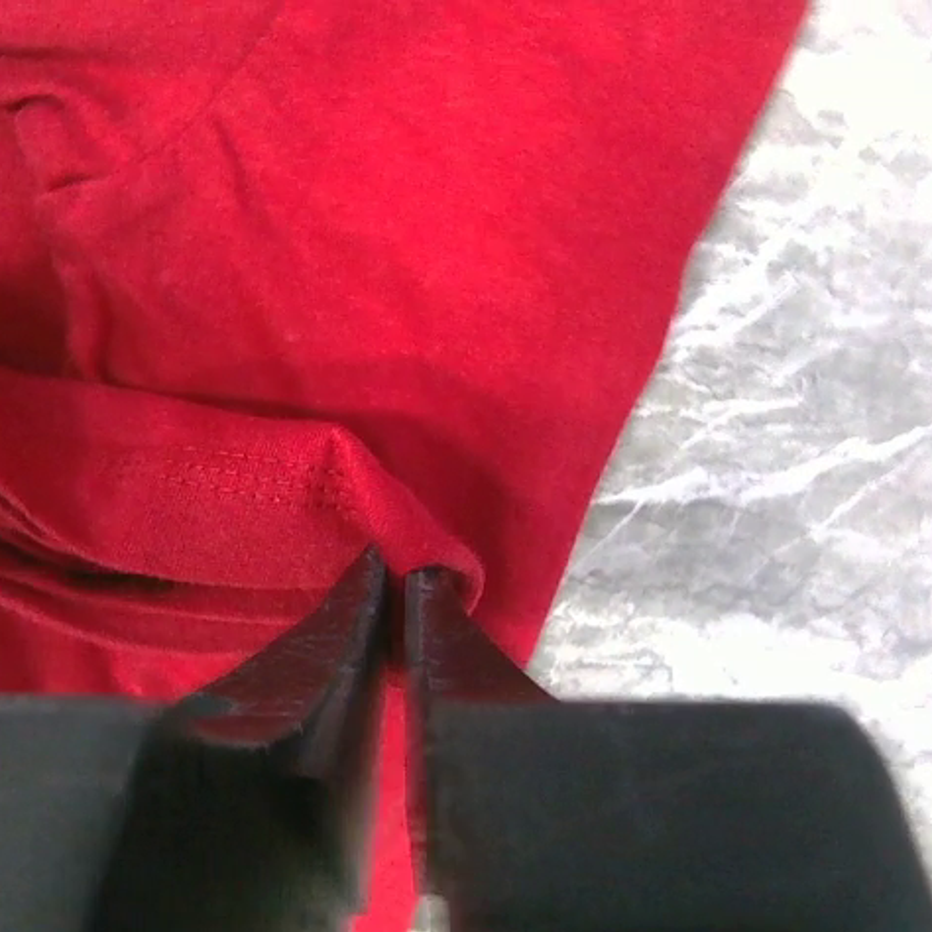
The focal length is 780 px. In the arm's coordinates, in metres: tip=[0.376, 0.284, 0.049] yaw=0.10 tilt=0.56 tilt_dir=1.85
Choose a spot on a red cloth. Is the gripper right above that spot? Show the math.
Red cloth: at (181, 303)
Spot straight below the gripper: (416, 516)
Error right in the picture: about -0.048 m
Error up in the picture: about 0.046 m
Picture right, in the arm's axes = (cos(yaw), sin(yaw)) = (cos(0.10), sin(0.10)) = (0.995, 0.100)
Picture up, in the arm's axes = (-sin(yaw), cos(yaw)) = (-0.100, 0.995)
Move = error right * picture right + error up * picture up = -0.048 * (0.995, 0.100) + 0.046 * (-0.100, 0.995) = (-0.052, 0.041) m
Goal = tip + move = (0.376, 0.284) + (-0.052, 0.041) = (0.324, 0.325) m
Distance to move = sqrt((-0.052)^2 + 0.041^2) = 0.066 m
Lined up (within 0.02 m)? 0.066 >= 0.02, so no
